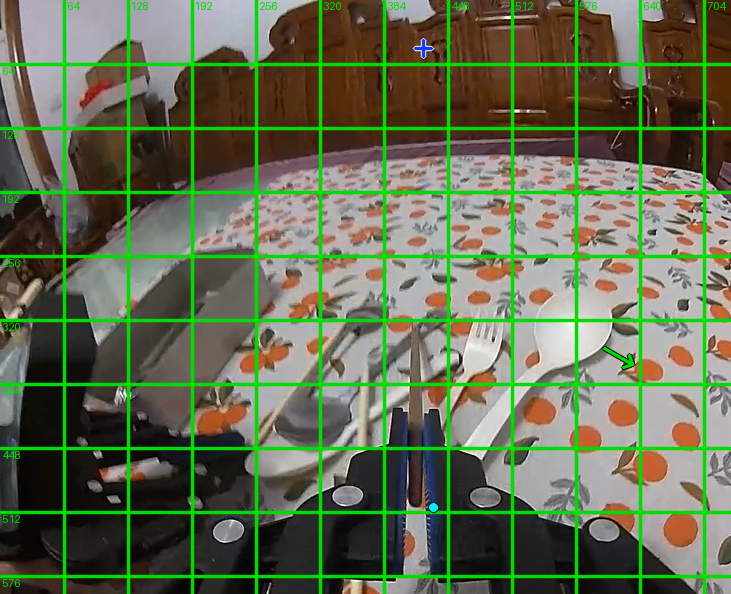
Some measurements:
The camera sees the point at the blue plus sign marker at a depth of one hundred thirteen centimetres.
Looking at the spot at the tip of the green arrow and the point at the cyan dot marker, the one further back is the spot at the tip of the green arrow.
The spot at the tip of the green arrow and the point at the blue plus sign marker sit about one hundred thirty-one centimetres from each other.
